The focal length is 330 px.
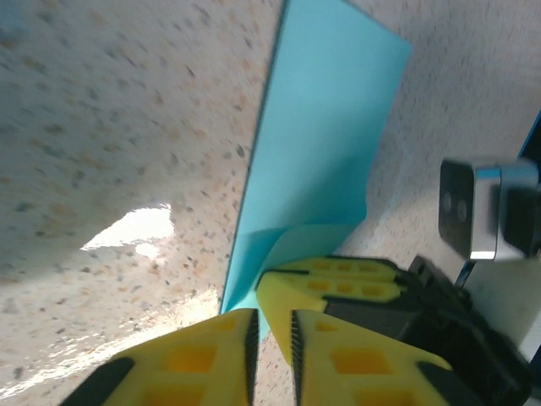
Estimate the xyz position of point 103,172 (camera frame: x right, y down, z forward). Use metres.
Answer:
(-0.046, -0.008, 0.090)

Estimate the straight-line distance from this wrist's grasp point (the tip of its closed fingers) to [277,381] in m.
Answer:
0.165

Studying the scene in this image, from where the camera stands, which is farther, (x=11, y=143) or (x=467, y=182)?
(x=467, y=182)

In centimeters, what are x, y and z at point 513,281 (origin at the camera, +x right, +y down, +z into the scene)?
(10.1, 3.3, 13.5)

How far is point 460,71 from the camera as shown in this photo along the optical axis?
9.07 inches

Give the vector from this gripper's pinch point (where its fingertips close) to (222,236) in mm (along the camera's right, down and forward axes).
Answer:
(-21, -21, 40)

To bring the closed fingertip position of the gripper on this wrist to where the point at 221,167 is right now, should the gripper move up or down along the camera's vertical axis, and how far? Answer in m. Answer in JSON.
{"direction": "up", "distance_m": 0.047}

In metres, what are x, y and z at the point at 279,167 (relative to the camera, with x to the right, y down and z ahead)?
(0.004, -0.015, 0.139)

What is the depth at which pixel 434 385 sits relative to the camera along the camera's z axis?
0.182 ft

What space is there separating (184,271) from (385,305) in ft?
0.261

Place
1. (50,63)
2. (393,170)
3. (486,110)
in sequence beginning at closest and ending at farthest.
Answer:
(50,63), (393,170), (486,110)

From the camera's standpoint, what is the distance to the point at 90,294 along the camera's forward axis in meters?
0.102

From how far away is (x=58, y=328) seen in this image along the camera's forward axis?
0.327ft

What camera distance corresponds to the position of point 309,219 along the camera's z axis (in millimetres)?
172

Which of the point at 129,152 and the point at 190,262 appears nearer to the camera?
the point at 129,152

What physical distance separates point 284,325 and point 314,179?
0.069 m

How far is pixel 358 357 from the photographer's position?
2.78 inches

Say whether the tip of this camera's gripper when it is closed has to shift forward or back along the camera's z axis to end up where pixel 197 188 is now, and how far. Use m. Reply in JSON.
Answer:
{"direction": "forward", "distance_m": 0.021}

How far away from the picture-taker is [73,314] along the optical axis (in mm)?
101

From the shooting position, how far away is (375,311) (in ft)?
0.422

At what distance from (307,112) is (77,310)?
4.33 inches

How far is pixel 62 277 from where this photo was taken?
0.094 m

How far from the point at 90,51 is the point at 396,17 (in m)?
0.137

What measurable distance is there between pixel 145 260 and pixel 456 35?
0.725 feet

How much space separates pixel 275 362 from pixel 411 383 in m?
0.177

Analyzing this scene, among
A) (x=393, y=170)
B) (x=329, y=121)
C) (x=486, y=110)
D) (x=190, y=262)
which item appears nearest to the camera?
(x=190, y=262)

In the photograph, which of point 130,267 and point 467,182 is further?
point 467,182
